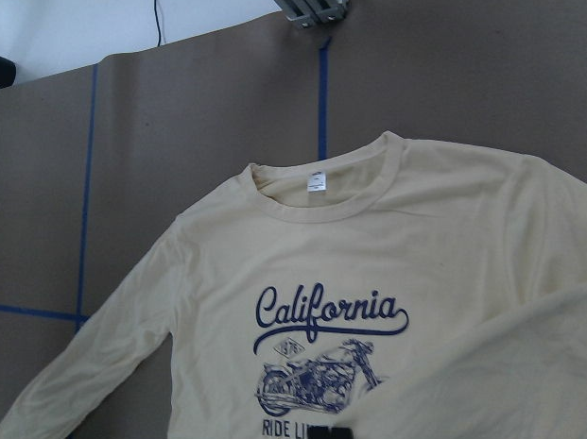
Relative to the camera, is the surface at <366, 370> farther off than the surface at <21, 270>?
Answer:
Nope.
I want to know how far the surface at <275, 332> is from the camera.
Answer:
49.8 centimeters.
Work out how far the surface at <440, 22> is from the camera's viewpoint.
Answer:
45.3 centimeters.
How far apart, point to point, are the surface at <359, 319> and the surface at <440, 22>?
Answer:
32.1 centimeters.
